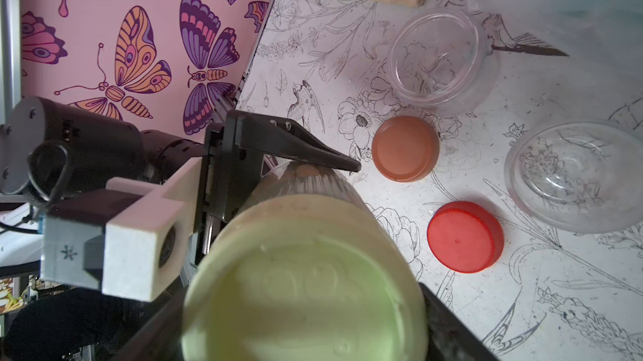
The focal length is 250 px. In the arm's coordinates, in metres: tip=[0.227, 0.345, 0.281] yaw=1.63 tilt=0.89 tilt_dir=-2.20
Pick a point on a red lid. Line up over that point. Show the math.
Red lid: at (466, 238)
Going straight down, the gripper lands at: (460, 218)
Gap right in the image: about 0.005 m
Gap up in the image: about -0.019 m
Image right, in the arm's axes = (cos(yaw), sin(yaw)) = (cos(1.63), sin(1.63)) = (-0.059, 0.998)
Image up, in the arm's axes = (-sin(yaw), cos(yaw)) = (-0.998, -0.059)
Move = gap right * image right + gap up * image up = 0.005 * (-0.059, 0.998) + (-0.019) * (-0.998, -0.059) = (0.019, 0.006) m
Goal = tip + move = (0.227, 0.345) + (0.019, 0.006) = (0.246, 0.351) m
Distance to move = sqrt(0.019^2 + 0.006^2) = 0.01992 m
Already lined up (within 0.02 m)? 0.01992 < 0.02, so yes
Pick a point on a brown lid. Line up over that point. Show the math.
Brown lid: at (404, 148)
Going straight down, the gripper lands at: (460, 218)
Gap right in the image: about -0.063 m
Gap up in the image: about 0.075 m
Image right, in the arm's axes = (cos(yaw), sin(yaw)) = (cos(1.63), sin(1.63)) = (-0.059, 0.998)
Image up, in the arm's axes = (-sin(yaw), cos(yaw)) = (-0.998, -0.059)
Move = gap right * image right + gap up * image up = -0.063 * (-0.059, 0.998) + 0.075 * (-0.998, -0.059) = (-0.071, -0.067) m
Goal = tip + move = (0.227, 0.345) + (-0.071, -0.067) = (0.156, 0.278) m
Distance to move = sqrt((-0.071)^2 + (-0.067)^2) = 0.098 m
Already lined up (within 0.02 m)? 0.098 >= 0.02, so no
